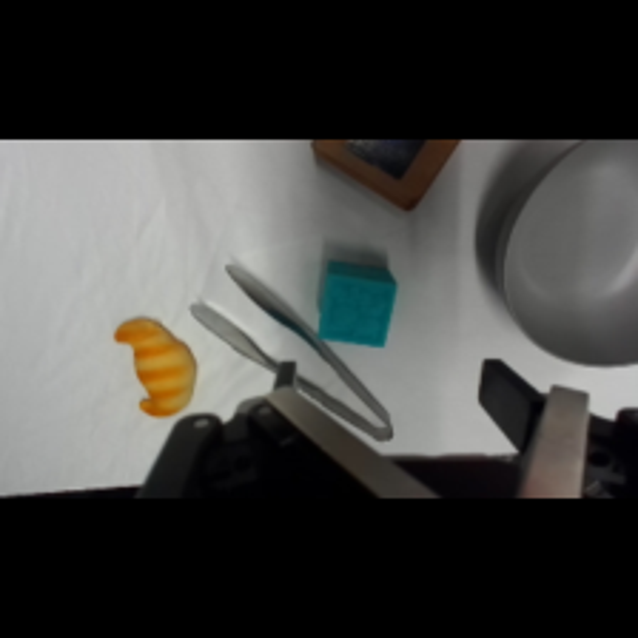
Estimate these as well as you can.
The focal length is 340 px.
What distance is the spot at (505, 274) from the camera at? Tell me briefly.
Looks like 0.248 m.
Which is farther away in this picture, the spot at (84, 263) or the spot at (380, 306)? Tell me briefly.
The spot at (84, 263), by depth.
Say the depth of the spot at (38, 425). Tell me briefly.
Around 0.395 m.
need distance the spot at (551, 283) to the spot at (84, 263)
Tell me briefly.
Around 0.427 m, point to point.
